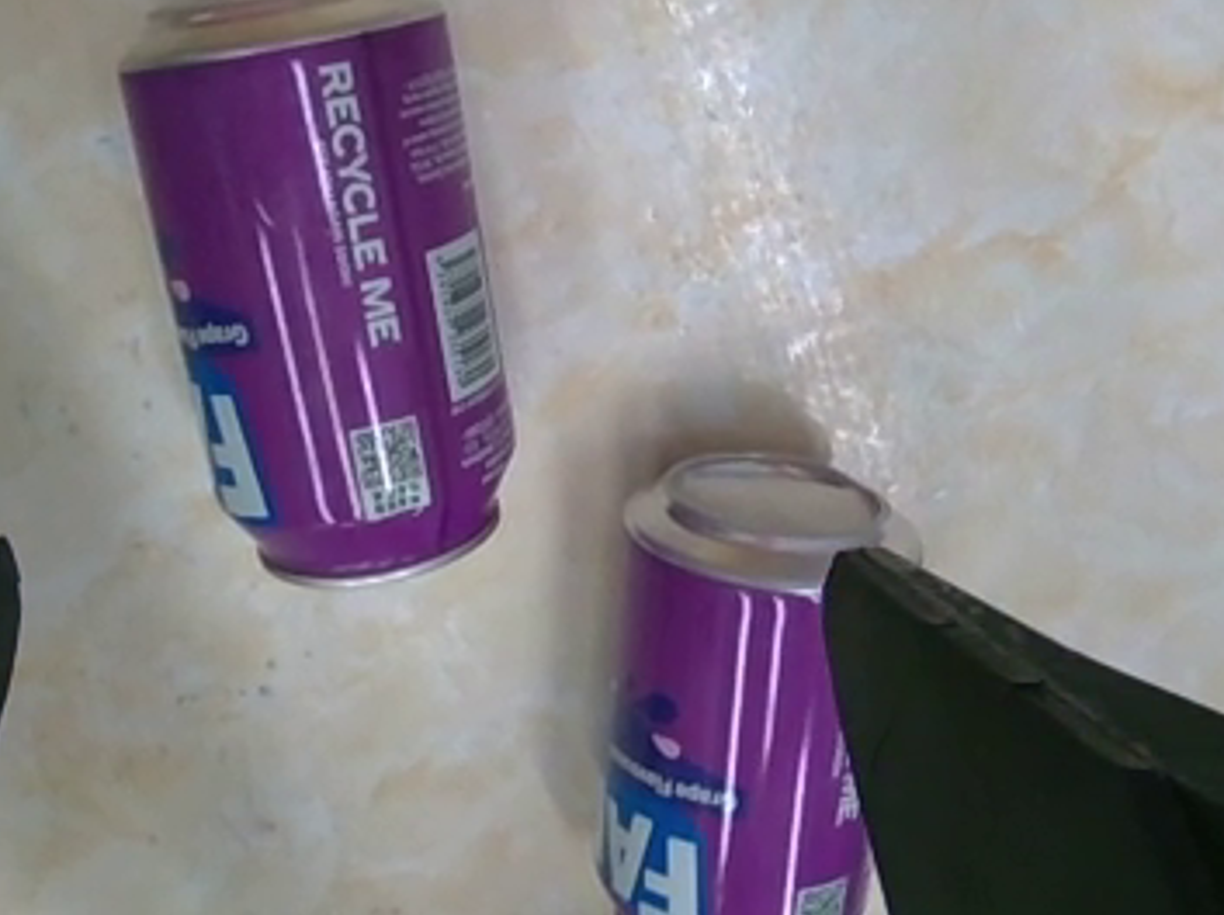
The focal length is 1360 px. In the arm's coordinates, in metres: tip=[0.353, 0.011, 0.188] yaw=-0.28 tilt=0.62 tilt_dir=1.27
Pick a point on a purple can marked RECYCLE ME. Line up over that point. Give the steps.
Purple can marked RECYCLE ME: at (320, 289)
Where the gripper would land: (422, 346)
Error right in the image ~ -0.019 m
Error up in the image ~ 0.012 m
Image right, in the arm's axes = (cos(yaw), sin(yaw)) = (cos(-0.28), sin(-0.28)) = (0.961, -0.276)
Image up, in the arm's axes = (-sin(yaw), cos(yaw)) = (0.276, 0.961)
Move = error right * image right + error up * image up = -0.019 * (0.961, -0.276) + 0.012 * (0.276, 0.961) = (-0.015, 0.017) m
Target = tip + move = (0.353, 0.011) + (-0.015, 0.017) = (0.338, 0.028) m
Length of the move = sqrt((-0.015)**2 + 0.017**2) = 0.023 m
Lined up already (within 0.02 m)? 0.023 >= 0.02, so no
